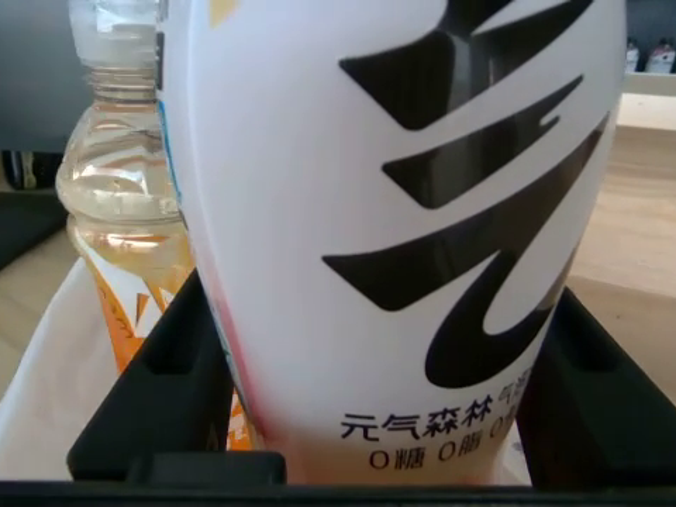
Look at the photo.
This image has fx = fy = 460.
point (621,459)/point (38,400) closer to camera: Point (621,459).
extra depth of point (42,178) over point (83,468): 557mm.
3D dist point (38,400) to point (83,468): 162mm.
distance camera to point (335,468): 80mm.
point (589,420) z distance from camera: 71mm.
